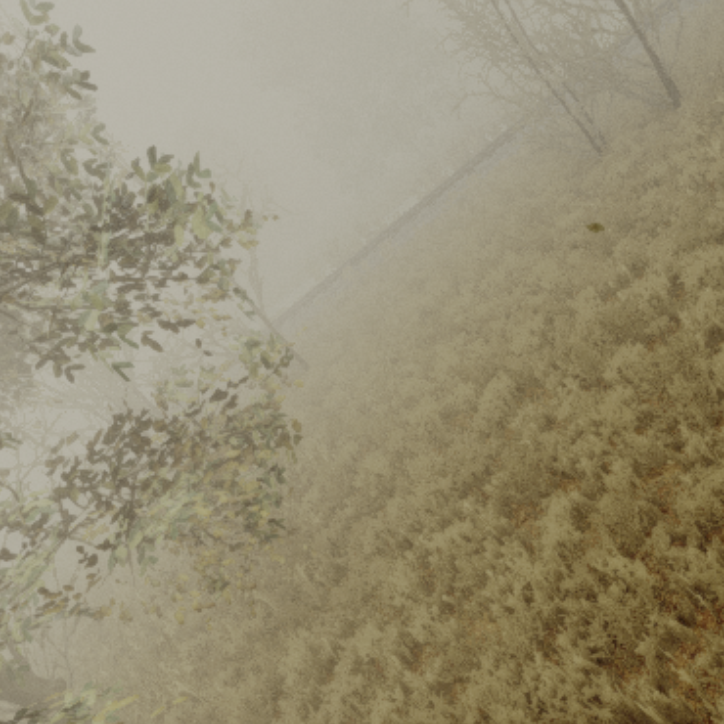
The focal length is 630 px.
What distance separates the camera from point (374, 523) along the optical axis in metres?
8.31

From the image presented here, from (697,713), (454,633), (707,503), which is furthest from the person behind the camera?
(454,633)

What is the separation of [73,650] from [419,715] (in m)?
10.9

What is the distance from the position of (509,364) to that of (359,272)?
16689mm

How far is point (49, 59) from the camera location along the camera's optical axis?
4680 mm

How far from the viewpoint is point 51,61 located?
469 centimetres

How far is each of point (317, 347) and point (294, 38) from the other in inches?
1274

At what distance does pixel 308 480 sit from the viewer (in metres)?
11.8

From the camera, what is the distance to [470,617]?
6.68 metres

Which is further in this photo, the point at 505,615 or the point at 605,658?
the point at 505,615

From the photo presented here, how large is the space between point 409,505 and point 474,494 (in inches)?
42.0

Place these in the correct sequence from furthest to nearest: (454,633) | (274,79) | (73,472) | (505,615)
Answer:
(274,79) → (73,472) → (454,633) → (505,615)

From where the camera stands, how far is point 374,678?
271 inches

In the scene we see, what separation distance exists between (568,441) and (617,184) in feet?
23.2

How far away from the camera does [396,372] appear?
44.7ft

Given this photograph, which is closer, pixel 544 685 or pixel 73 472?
pixel 544 685

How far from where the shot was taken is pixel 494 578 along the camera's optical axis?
257 inches

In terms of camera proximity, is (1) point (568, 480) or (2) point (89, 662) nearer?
(1) point (568, 480)

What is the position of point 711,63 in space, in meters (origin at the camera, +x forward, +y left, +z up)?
(13.97, -8.16, 7.00)

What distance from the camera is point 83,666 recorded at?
1205cm

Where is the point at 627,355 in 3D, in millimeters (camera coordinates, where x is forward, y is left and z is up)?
(7160, -3021, 112)

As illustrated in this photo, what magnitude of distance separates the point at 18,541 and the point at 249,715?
107ft
